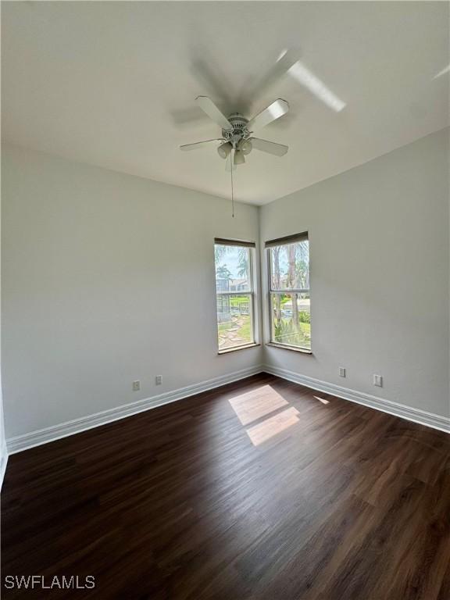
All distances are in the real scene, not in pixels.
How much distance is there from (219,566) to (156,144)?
9.85 ft

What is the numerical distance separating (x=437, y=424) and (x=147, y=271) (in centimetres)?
337

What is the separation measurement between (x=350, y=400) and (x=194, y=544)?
91.0 inches

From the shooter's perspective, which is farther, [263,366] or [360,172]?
[263,366]

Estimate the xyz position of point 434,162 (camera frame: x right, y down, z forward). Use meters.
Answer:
(1.93, -1.26, 2.26)

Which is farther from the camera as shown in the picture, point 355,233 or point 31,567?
point 355,233

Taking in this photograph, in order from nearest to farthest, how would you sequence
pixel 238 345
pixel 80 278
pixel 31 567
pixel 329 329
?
pixel 31 567
pixel 80 278
pixel 329 329
pixel 238 345

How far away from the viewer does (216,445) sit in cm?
221

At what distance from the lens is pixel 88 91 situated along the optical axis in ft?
5.43

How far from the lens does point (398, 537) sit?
135 cm

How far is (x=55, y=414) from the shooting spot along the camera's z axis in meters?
2.40

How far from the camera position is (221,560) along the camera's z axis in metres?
1.26

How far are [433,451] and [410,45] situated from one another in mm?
2850

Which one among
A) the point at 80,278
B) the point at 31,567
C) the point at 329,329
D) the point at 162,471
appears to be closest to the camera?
the point at 31,567

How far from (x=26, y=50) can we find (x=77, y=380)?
2.53 m

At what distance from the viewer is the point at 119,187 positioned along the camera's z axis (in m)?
2.75

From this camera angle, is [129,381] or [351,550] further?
[129,381]

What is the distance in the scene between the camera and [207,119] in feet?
6.31

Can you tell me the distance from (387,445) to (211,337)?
2.23m

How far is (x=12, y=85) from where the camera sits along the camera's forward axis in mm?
1579

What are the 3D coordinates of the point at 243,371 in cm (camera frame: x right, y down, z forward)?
(29, 112, 385)

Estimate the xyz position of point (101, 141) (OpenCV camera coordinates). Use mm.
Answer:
(-1109, -1416, 2197)

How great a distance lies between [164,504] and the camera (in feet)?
5.31
